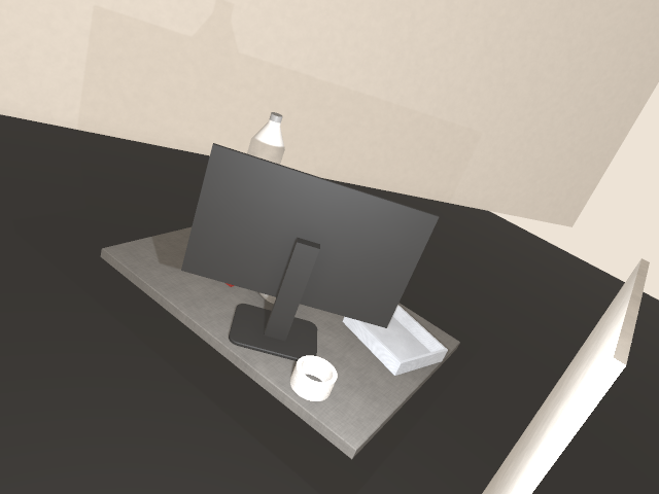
**Question:** Which one's further back, the tray near (400, 343) or the monitor near (301, 248)? Reply in plain English.
**Answer:** The more distant is the tray.

**Question:** Measure the straight-line distance from the monitor near (301, 248) to the tray near (400, 343). Measure in metres. Reply in plain English.
**Answer:** I'd say 0.47 m.

**Question:** Estimate how far from the lens the surface at (579, 481) is. Measure in metres. Reply in plain English.
**Answer:** The camera is 2.44 m from the surface at (579, 481).

**Question:** The surface at (359, 331) and the surface at (181, 410): which one is nearer to the camera? Reply in plain English.
**Answer:** The surface at (359, 331), by the look of it.

**Question:** how much further is the surface at (503, 430) than the surface at (1, 321) from the cam
Measure in metres. Reply in plain English.
**Answer:** Just about 0.44 m.

**Question:** What distance is there between the surface at (503, 430) and the surface at (579, 481), in metres? Reply in plain English.
**Answer:** My estimate is 0.38 m.

**Question:** Please report the distance between the lens and the surface at (250, 269). Measure in metres. Reply in plain English.
**Answer:** The depth is 1.28 m.

